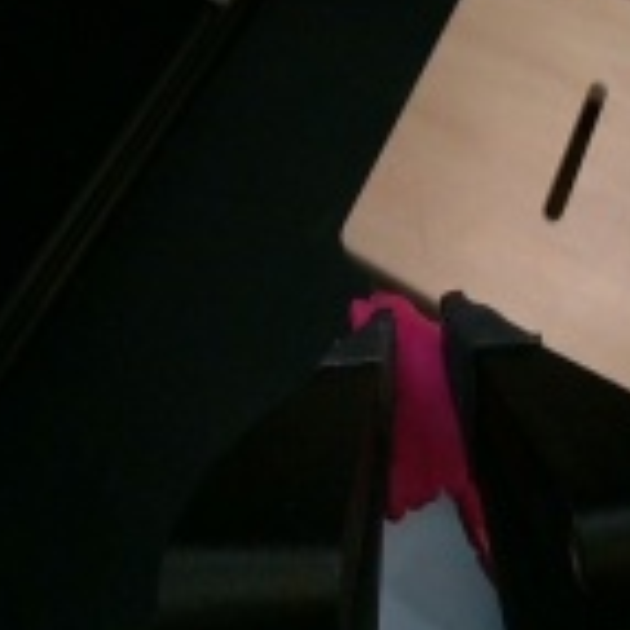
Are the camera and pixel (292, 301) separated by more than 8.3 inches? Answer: yes
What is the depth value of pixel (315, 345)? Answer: The range from the camera to pixel (315, 345) is 14.7 inches.
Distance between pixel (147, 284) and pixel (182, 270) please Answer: distance from pixel (147, 284) to pixel (182, 270) is roughly 0.8 inches
